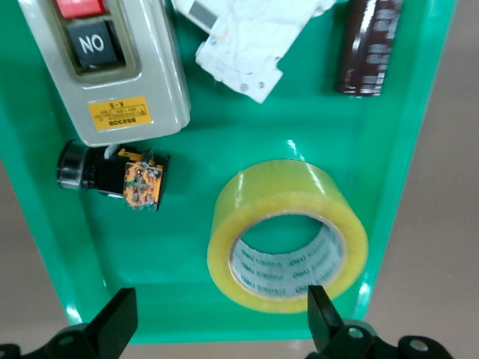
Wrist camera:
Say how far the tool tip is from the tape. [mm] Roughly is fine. The gap is 104 mm.
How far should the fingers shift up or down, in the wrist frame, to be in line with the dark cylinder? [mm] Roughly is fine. That's 139 mm up, gripper frame.
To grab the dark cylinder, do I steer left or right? Pretty sure it's right.
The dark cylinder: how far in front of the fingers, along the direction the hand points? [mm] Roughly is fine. 7 mm.
